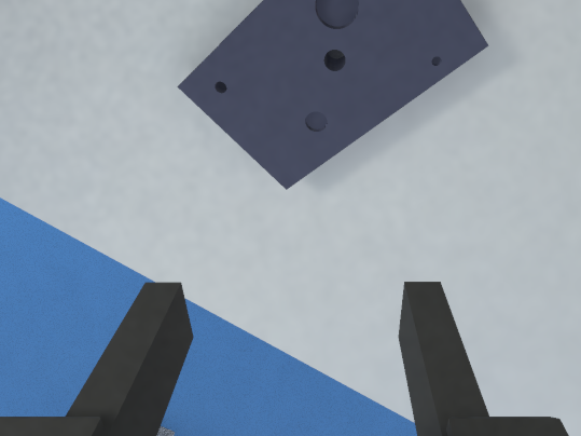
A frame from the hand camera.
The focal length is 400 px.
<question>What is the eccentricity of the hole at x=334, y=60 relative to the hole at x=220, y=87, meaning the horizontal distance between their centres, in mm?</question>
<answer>81 millimeters</answer>
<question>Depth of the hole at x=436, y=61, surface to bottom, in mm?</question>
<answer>3 millimeters</answer>
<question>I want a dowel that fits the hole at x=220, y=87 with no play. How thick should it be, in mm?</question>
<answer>8 millimeters</answer>
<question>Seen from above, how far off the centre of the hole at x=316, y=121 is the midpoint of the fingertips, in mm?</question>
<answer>32 millimeters</answer>
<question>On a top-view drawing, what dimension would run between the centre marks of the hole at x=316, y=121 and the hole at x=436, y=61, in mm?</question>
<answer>90 millimeters</answer>
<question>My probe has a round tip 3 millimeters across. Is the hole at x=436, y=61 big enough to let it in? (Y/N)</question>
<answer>Y</answer>
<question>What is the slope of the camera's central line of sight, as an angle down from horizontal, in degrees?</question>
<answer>51 degrees</answer>
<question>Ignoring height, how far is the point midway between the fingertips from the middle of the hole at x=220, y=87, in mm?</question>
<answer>76 millimeters</answer>
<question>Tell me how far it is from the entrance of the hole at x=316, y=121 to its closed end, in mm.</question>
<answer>4 millimeters</answer>
